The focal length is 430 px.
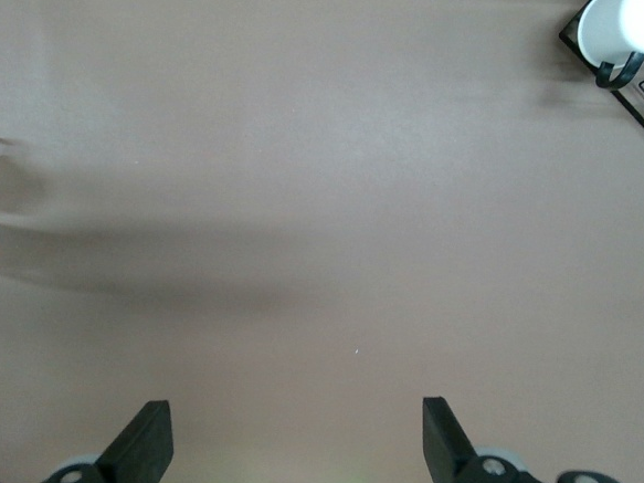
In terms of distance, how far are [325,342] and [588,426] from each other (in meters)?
0.461

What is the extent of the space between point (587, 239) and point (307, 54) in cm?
49.6

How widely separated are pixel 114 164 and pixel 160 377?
13.28 inches

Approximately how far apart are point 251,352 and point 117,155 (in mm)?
355

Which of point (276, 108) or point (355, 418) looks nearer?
point (276, 108)

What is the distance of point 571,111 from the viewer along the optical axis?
60.8 cm

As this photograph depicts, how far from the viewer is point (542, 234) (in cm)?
63.8

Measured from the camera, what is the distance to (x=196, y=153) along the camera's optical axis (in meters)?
0.622

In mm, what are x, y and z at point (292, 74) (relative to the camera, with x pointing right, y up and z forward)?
(-42, 234, 603)

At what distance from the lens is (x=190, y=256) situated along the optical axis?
64.7 centimetres

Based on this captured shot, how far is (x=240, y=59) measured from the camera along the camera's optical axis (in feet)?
1.970

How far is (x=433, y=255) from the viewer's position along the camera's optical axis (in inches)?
25.39

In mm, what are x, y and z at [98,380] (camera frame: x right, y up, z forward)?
(-358, -223, 681)

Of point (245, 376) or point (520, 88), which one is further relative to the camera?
point (245, 376)

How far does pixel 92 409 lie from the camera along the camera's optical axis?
2.262ft

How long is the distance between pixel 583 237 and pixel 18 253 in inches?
33.76

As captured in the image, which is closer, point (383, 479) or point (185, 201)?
point (185, 201)

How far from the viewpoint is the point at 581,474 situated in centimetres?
9.7

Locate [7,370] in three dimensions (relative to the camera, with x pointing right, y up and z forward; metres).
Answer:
(-0.502, -0.206, 0.678)

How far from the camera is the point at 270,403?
26.99 inches

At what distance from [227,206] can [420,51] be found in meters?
0.352
